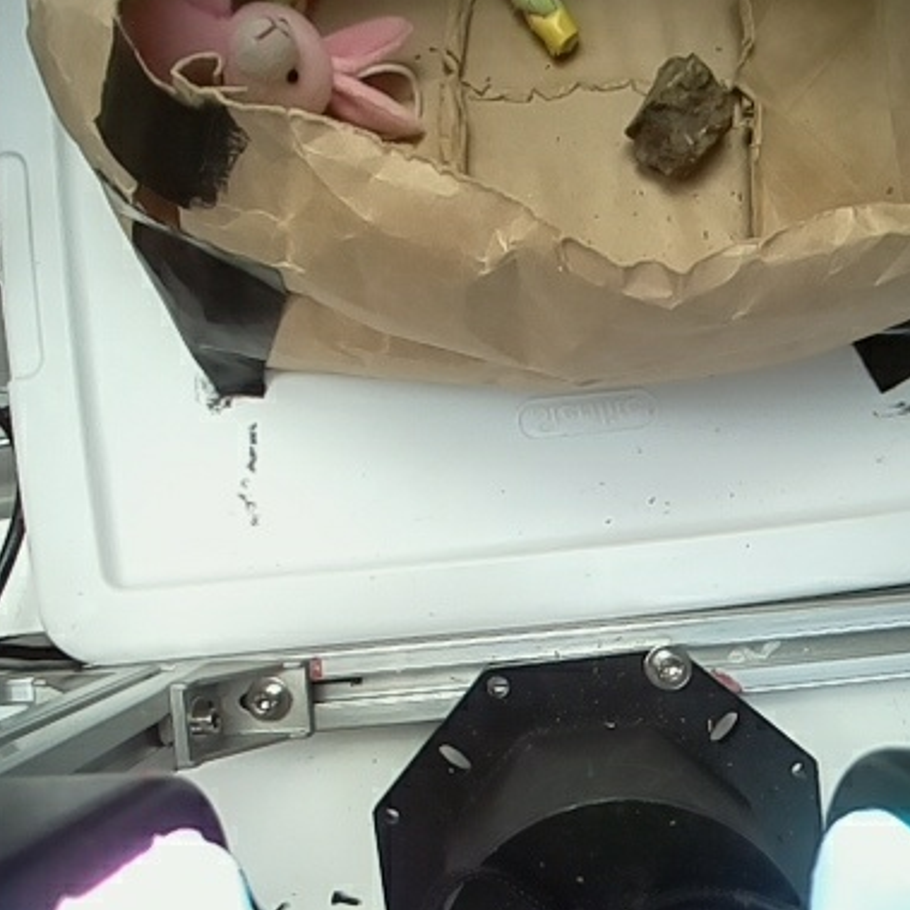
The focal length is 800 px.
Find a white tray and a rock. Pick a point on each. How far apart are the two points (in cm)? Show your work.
White tray: pixel (570, 503), depth ≈ 27.9 cm
Rock: pixel (683, 111), depth ≈ 25.6 cm
Gap in the image plane ≈ 13.3 cm
Depth gap = 27.9 − 25.6 = 2.3 cm
Straight-line distance = √(gap in the image plane² + depth gap²) = √(13.3² + 2.3²) = 13.5 cm
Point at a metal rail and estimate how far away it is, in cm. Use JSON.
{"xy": [786, 659], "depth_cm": 27.3}
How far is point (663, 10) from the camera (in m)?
0.276
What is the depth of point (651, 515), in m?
0.278
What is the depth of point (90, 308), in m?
0.290
